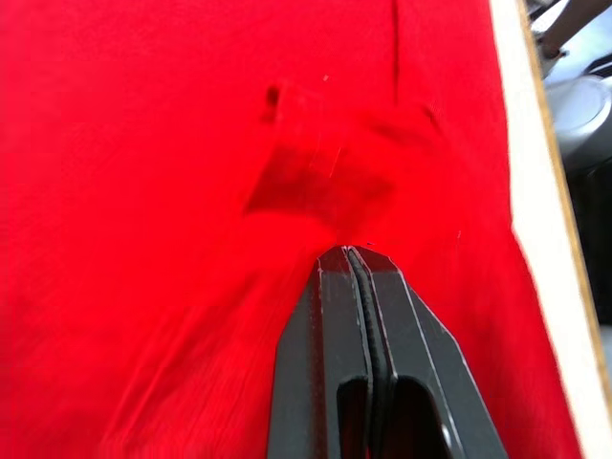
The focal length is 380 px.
Guess how far the surface at (382,102) is from the lens. No need to be exact. Answer in a sentence.

The depth is 5 inches.

Length of the straight line joining the surface at (382,102) and the surface at (62,368)? No need to be exact. Tell me briefly.

Best guess: 5 inches.

How far away from the viewer does the surface at (93,349) sit? No need to be exact. Answer in a sentence.

It's about 3 inches away.

Between the surface at (407,109) and the surface at (524,414), which is at greater depth? Answer in a sentence.

It would be the surface at (407,109).

distance from the surface at (190,412) to the surface at (524,414)? No need to be exact. Answer in a sentence.

It comes to 3 inches.

Checking: how far is the surface at (126,123) from my camera right now? No need to be exact. Answer in a sentence.

It's about 4 inches away.

Distance of the surface at (62,368) from the lens? No need to be exact. Answer in a sentence.

I'd estimate 3 inches.

What's the distance to the surface at (190,412) from the camera position? No need to be exact. Tell me briefly.

Estimated at 3 inches.

